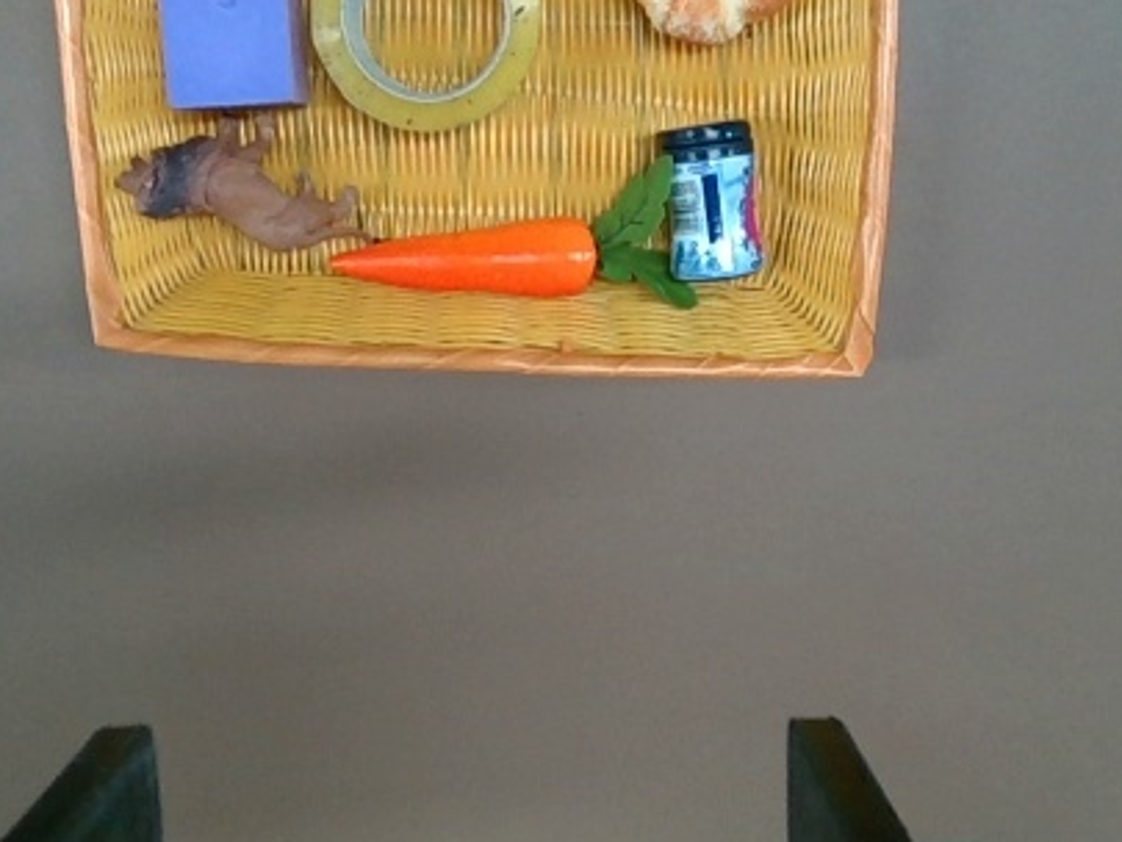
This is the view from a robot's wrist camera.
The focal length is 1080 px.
> A box must be placed so both the orange carrot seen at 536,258 and the cube seen at 228,23 are to its left in the image. Which one should it sit just beside, the orange carrot or the cube seen at 228,23?
the orange carrot
> If this image loads line by line from the top down, which of the orange carrot or the cube seen at 228,23 appears on screen first?
the cube
> If I drag the orange carrot straight away from the cube seen at 228,23, which way does it move in the image, right or left?
right
> Would the orange carrot have a bigger row number than the cube seen at 228,23 in an image array where row 0 is the top?
yes
